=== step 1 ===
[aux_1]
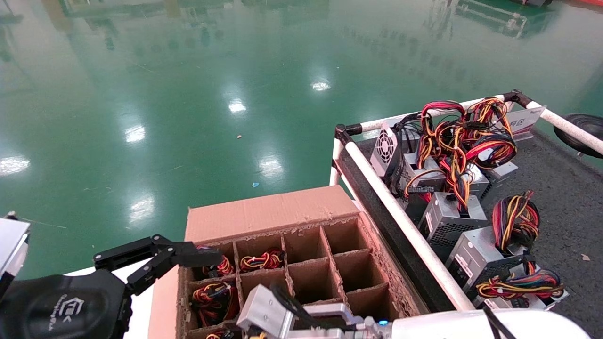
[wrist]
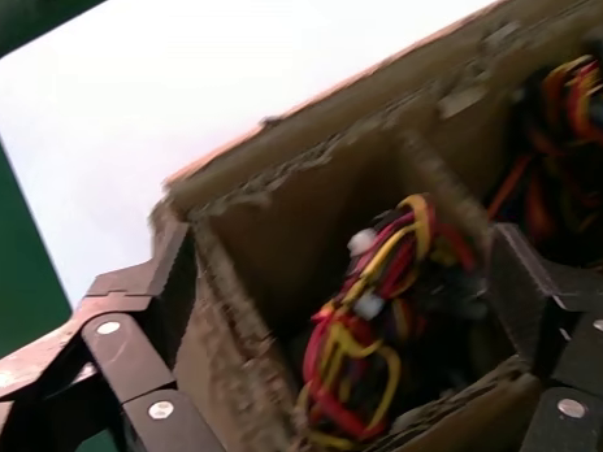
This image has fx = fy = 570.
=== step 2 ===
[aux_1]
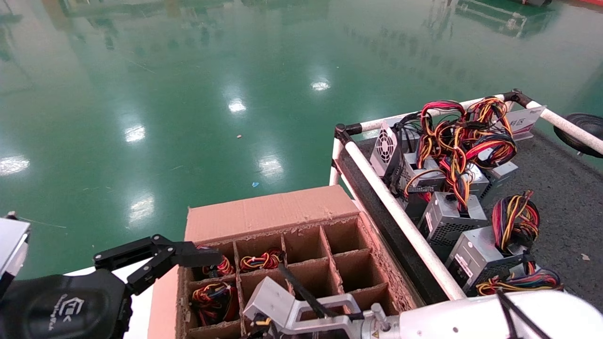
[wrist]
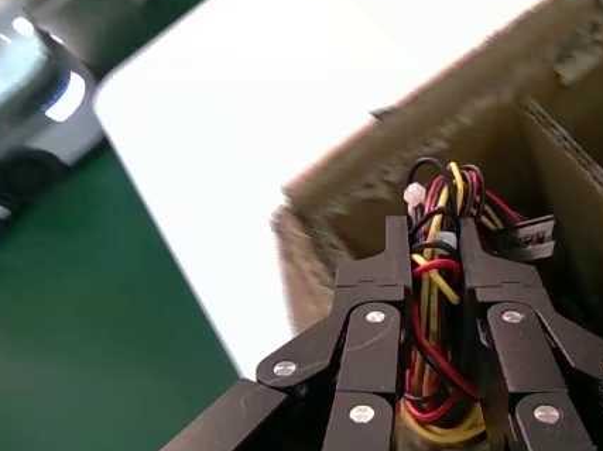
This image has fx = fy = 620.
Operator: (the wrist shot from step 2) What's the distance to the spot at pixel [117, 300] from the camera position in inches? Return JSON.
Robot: {"value_in": 60.3}
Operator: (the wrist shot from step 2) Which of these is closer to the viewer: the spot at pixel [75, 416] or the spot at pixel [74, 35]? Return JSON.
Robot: {"value": "spot at pixel [75, 416]"}
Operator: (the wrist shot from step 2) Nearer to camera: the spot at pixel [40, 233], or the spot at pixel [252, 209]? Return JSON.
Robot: {"value": "spot at pixel [252, 209]"}
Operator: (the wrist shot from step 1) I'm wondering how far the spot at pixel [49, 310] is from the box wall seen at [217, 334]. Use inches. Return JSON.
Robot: {"value_in": 49.8}
